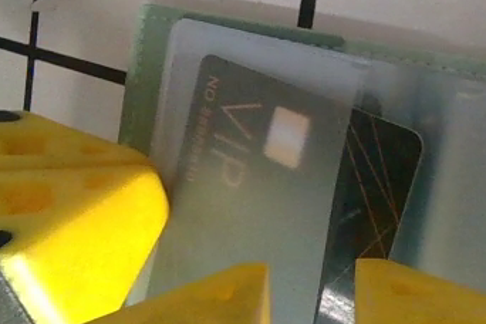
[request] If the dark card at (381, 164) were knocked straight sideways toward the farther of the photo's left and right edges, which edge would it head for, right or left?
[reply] left
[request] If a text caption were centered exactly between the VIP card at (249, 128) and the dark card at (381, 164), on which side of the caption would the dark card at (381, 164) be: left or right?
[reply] right
